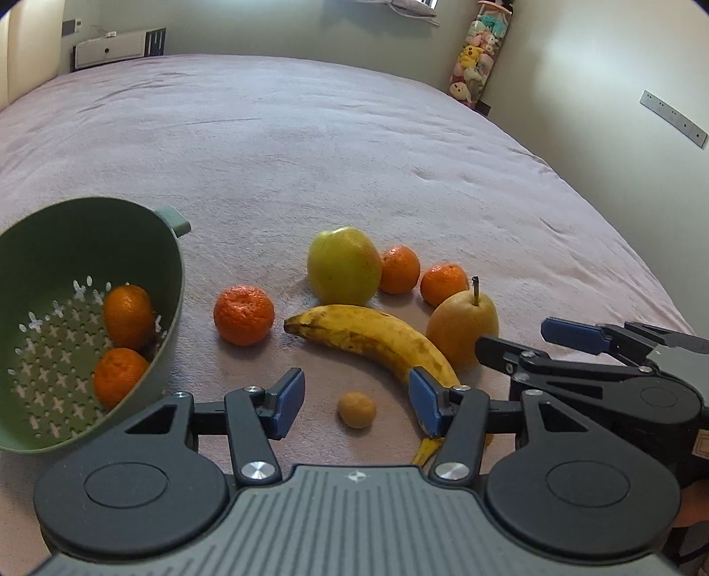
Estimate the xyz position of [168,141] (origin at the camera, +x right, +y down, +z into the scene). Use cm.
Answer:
(-30.3, -25.1, 42.6)

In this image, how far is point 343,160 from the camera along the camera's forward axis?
1.565 ft

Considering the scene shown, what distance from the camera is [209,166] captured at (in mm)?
391

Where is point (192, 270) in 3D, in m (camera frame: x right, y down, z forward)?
(-0.145, -0.023, 0.268)

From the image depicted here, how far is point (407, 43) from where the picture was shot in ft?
5.817

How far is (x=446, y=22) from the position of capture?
1.677m

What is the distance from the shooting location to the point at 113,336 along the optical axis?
179 millimetres

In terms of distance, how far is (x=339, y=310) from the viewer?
245 mm

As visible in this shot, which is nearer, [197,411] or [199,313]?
[197,411]

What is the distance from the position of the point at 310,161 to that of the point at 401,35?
206.3cm

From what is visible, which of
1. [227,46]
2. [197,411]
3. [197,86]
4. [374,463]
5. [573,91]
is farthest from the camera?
[227,46]

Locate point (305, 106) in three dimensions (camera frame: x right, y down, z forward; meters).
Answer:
(-0.114, -0.423, 0.643)

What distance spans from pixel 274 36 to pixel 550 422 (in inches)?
89.69

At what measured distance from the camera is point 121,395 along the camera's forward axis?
0.150 m

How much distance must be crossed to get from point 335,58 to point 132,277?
2183 millimetres

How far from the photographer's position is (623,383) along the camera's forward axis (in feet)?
0.331

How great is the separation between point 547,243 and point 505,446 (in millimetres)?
373

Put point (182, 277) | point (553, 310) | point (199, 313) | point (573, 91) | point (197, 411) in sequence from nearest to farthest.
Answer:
point (197, 411) < point (182, 277) < point (199, 313) < point (553, 310) < point (573, 91)

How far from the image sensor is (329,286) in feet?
0.855

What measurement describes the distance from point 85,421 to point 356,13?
2.368 m

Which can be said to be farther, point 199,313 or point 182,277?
point 199,313

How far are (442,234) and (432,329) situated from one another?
18.1 centimetres

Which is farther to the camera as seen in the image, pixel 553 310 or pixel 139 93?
pixel 139 93
